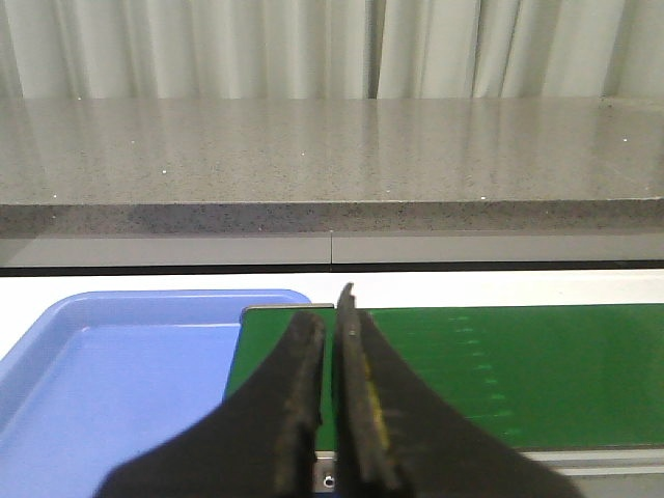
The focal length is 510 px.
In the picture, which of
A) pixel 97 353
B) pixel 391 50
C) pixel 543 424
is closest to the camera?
pixel 543 424

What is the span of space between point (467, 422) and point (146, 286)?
0.58 m

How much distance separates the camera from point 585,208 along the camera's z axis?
583 mm

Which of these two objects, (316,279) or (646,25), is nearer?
(316,279)

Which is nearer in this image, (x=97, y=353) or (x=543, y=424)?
(x=543, y=424)

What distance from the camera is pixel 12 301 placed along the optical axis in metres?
0.57

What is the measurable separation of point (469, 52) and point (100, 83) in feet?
2.62

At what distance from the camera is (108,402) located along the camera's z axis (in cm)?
42.9

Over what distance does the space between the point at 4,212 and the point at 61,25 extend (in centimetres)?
65.3

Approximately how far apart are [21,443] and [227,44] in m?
0.87

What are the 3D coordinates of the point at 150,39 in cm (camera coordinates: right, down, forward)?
(-38.1, -38.9, 107.3)

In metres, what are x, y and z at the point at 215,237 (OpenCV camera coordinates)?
(-0.140, 0.013, 0.606)

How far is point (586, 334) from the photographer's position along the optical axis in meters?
0.40

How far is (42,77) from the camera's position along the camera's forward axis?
3.641 ft

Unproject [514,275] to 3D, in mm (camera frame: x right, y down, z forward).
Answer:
(219, 60, 616)

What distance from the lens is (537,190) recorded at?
0.63 meters

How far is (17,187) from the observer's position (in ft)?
2.08

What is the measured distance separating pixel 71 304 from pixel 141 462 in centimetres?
51.3

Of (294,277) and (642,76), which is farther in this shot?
(642,76)

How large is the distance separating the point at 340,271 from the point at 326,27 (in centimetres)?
64.9

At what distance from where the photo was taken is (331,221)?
597 mm

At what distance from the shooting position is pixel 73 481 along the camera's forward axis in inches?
14.17

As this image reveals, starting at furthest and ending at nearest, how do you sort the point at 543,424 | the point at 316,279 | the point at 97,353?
the point at 316,279 → the point at 97,353 → the point at 543,424
